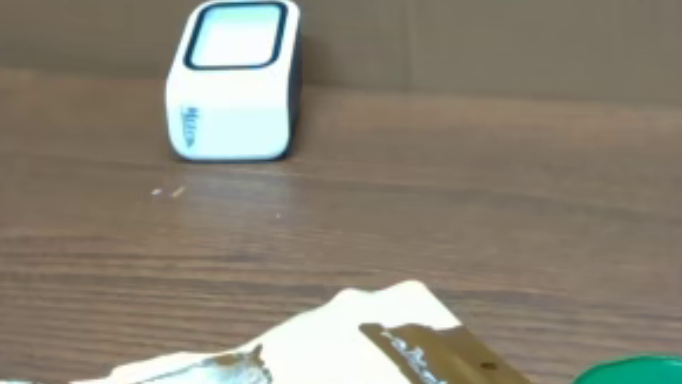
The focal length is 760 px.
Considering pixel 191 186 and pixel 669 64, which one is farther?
pixel 669 64

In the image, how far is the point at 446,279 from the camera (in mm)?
422

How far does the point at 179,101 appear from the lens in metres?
0.544

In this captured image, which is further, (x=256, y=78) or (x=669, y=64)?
(x=669, y=64)

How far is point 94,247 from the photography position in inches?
18.66

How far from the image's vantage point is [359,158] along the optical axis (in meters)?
0.553

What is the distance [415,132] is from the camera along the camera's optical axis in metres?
0.581

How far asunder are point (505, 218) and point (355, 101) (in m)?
0.213

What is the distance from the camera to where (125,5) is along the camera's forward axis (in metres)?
0.716

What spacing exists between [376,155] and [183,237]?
6.12 inches

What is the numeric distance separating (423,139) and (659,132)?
0.564 feet

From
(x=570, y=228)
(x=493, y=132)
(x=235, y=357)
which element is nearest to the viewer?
(x=235, y=357)

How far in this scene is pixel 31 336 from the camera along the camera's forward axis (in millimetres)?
404

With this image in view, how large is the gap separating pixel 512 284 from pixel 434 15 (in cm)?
28.6

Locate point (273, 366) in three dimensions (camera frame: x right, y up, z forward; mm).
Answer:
(-29, -75, 337)

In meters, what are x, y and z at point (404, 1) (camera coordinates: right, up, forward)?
(0.053, 0.160, 0.624)

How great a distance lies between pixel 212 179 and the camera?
0.539m

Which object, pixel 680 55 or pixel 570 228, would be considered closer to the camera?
pixel 570 228

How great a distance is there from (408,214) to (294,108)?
141 mm

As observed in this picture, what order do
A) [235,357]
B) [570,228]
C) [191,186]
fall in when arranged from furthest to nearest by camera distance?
1. [191,186]
2. [570,228]
3. [235,357]

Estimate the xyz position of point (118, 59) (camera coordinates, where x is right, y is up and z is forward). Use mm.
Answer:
(-222, 133, 750)

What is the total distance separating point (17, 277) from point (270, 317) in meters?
0.162

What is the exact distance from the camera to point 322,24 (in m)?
0.658
